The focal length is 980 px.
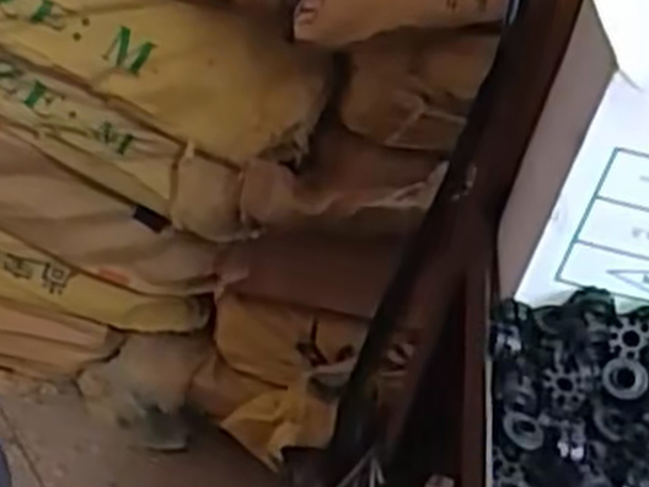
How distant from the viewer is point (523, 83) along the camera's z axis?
55.5cm

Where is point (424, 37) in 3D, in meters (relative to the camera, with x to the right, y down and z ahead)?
(0.097, -0.208, 1.011)

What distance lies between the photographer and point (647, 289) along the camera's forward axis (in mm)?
511

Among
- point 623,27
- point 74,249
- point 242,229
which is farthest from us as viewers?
point 74,249

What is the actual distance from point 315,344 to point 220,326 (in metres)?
0.131

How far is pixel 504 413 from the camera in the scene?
0.469 meters

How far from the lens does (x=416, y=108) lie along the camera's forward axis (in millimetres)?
1036

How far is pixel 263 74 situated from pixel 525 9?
555 millimetres

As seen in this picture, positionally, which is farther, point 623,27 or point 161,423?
point 161,423

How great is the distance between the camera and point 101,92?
109.9 cm

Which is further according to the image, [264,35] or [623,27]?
[264,35]

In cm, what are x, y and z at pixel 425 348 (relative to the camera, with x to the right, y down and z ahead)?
(6.6, 7.1, 70.2)

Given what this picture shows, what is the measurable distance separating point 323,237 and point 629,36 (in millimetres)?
706

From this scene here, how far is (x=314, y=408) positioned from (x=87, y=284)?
351mm

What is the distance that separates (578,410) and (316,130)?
0.684 m

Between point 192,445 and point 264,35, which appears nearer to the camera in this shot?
point 264,35

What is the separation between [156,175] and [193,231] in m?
0.089

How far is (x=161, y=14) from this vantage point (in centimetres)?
103.7

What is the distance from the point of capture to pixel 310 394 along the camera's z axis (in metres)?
1.303

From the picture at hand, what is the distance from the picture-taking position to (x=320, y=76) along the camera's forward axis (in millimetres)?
1085

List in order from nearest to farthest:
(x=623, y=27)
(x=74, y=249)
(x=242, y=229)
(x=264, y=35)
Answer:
(x=623, y=27) → (x=264, y=35) → (x=242, y=229) → (x=74, y=249)

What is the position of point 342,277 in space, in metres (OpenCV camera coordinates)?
(0.018, 0.040, 1.226)

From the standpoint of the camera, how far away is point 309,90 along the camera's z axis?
3.415ft
